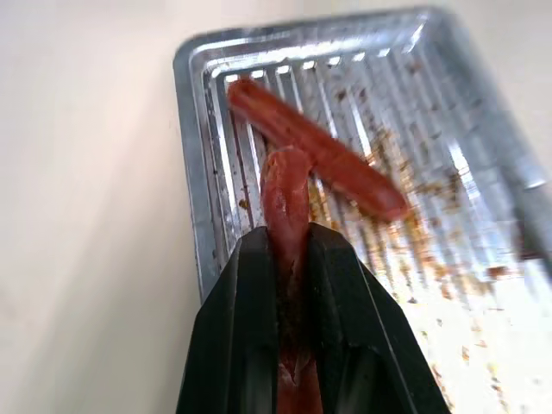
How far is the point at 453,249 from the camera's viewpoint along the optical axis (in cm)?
13.7

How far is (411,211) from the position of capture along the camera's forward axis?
14.2cm

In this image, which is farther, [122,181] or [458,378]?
[122,181]

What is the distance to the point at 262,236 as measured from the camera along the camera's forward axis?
9.0 centimetres

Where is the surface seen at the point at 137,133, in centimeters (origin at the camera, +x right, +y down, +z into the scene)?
(-6.7, -3.7, 17.2)

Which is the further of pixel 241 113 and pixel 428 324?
pixel 241 113

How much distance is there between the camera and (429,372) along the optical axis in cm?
5.4

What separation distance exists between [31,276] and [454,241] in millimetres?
184

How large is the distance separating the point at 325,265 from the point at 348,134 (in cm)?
9.8

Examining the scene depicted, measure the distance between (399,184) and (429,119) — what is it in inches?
1.44

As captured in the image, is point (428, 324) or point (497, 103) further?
point (497, 103)

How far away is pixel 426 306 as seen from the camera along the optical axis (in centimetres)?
13.1

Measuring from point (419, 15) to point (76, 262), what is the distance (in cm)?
20.3

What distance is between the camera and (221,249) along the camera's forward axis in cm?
13.9

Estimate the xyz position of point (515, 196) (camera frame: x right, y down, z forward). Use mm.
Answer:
(102, -4, 141)

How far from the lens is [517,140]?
0.148 meters

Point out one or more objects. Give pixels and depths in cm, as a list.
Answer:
- reddish-brown sausage [286,203]: 8.7 cm

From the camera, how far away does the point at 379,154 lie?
15.2 cm
